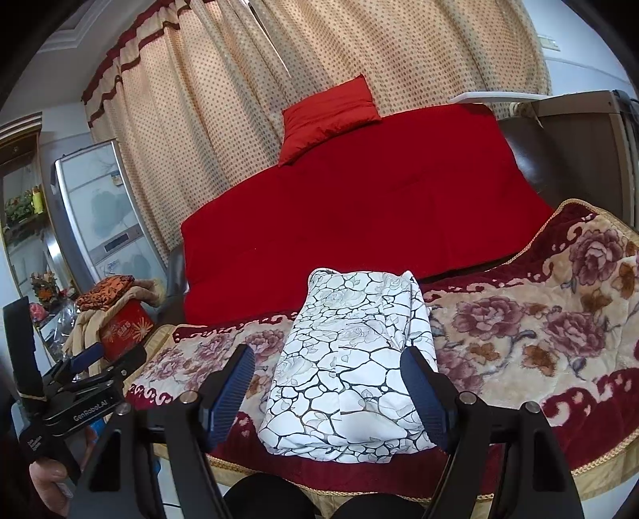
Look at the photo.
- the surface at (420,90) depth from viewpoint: 0.71 m.
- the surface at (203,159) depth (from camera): 1.07 m.
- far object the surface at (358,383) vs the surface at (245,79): The surface at (245,79).
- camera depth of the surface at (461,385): 0.28 m.
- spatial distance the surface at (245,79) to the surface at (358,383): 1.29 m.
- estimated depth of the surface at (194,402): 0.07 m.
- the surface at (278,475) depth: 0.29 m.
